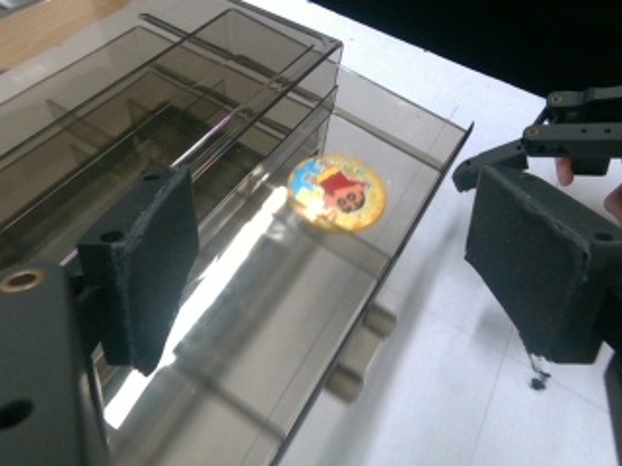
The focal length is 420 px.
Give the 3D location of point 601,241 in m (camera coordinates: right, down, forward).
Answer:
(0.051, 0.002, 0.074)

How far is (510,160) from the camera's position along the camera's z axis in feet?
0.76

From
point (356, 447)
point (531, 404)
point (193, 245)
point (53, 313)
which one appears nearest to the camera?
point (53, 313)

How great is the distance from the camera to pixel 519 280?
94 millimetres

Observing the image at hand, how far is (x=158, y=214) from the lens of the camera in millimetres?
88

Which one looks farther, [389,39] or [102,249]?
[389,39]

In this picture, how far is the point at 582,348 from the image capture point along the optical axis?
8.3 centimetres

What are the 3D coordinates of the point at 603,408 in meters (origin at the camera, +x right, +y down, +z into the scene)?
(0.155, 0.093, 0.223)

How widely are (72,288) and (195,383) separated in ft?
0.49

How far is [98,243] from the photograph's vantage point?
0.07m

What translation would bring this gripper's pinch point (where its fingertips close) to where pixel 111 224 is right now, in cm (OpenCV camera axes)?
(-4.2, 0.3, -2.7)

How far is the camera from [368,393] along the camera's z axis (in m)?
0.21

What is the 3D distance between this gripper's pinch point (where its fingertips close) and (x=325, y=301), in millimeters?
138

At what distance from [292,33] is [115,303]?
0.551 feet

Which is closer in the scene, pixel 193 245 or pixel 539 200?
pixel 539 200

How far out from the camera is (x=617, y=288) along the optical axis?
0.08 metres

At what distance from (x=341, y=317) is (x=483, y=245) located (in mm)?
137

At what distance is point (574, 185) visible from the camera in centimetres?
31.6

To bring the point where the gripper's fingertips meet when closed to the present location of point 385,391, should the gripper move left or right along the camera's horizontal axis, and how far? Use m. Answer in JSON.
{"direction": "right", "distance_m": 0.034}

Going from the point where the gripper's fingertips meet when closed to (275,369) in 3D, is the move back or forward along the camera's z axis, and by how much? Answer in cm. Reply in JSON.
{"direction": "forward", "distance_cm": 10.6}

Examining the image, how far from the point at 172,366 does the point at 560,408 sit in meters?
0.20

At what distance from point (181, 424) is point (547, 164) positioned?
30.9cm

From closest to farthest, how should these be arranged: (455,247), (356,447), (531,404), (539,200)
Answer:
1. (539,200)
2. (356,447)
3. (531,404)
4. (455,247)

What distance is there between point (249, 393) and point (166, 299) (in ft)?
0.42

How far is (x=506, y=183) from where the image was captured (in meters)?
0.10

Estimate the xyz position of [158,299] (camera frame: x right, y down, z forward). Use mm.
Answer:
(-33, 14, 90)

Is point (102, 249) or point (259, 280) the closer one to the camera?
point (102, 249)
